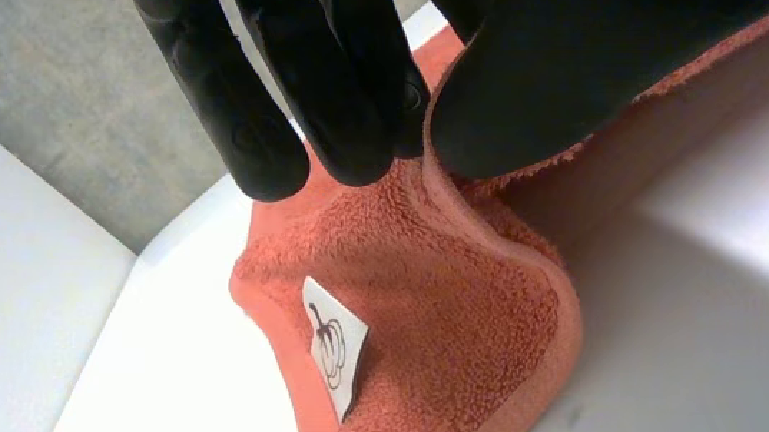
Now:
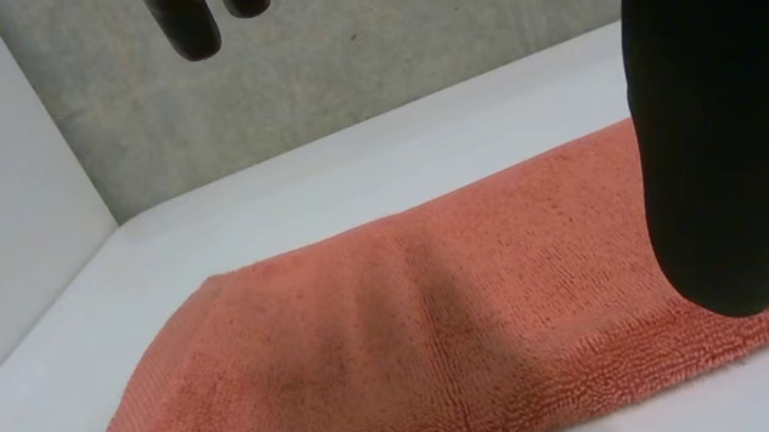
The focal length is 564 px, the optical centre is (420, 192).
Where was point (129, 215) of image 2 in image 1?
[144, 242]
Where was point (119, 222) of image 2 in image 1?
[137, 252]
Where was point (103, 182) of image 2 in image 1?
[108, 218]
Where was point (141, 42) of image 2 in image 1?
[92, 67]
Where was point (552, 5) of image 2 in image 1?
out of view
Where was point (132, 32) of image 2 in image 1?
[80, 59]
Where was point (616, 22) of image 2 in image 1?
out of view
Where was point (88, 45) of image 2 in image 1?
[42, 87]
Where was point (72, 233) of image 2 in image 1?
[93, 275]
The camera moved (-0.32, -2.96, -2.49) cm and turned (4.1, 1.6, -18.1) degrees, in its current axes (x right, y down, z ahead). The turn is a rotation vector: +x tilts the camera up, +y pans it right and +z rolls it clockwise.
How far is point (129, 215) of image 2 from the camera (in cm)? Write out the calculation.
Match in image 1: (144, 242)
Lens distortion: small
With the camera's turn undone = (144, 242) rotated by (-4.1, -1.6, 18.1) degrees = (115, 191)
Shift in y = 191 - 215 = -24 px
Pixels from centre = 191 - 192 = -1 px
Depth = (focal length × move down - pixels from centre × move ahead) / shift = (564 × (-2.96) - (-1) × (-2.49)) / (-24) = (-1669.44 - 2.49) / (-24) = -1671.93 / (-24) = 69.7 cm
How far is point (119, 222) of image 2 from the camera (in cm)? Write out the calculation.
Match in image 1: (137, 252)
Lens distortion: small
With the camera's turn undone = (137, 252) rotated by (-4.1, -1.6, 18.1) degrees = (105, 198)
Shift in y = 198 - 222 = -24 px
Pixels from centre = 198 - 192 = 6 px
Depth = (focal length × move down - pixels from centre × move ahead) / shift = (564 × (-2.96) - 6 × (-2.49)) / (-24) = (-1669.44 - (-14.94)) / (-24) = -1654.5 / (-24) = 68.9 cm
